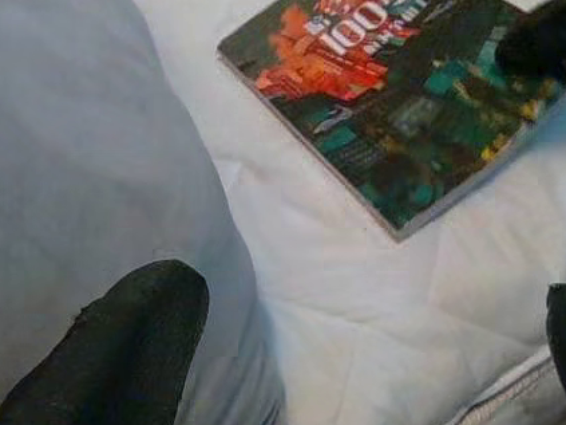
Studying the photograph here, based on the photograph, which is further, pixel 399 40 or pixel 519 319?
pixel 399 40

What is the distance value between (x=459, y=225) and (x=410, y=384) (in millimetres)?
93

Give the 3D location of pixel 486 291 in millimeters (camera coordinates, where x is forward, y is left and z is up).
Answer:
(296, -114, -44)

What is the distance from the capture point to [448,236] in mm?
304

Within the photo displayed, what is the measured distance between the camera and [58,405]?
0.062 metres

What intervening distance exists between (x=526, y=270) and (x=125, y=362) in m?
0.279

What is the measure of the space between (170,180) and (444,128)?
18.4 cm

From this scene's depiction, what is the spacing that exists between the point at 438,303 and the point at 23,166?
0.700 feet

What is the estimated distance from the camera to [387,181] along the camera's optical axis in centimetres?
32.1

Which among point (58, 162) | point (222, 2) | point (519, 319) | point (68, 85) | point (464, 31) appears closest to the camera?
point (58, 162)

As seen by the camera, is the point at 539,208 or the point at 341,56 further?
the point at 341,56

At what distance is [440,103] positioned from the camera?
0.337 meters

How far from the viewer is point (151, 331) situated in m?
0.081

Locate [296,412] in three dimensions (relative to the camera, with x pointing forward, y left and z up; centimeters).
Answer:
(27.4, -0.7, -10.2)

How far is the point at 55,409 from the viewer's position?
62 millimetres

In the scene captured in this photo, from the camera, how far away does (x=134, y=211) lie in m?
0.192

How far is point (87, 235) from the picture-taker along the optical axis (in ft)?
0.565

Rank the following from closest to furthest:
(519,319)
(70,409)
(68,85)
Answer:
(70,409) < (68,85) < (519,319)

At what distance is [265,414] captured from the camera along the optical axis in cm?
25.2

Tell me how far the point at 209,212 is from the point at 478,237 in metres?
0.161

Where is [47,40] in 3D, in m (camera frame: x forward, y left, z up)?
(0.217, 0.088, 0.064)

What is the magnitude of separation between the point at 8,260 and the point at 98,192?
0.133ft
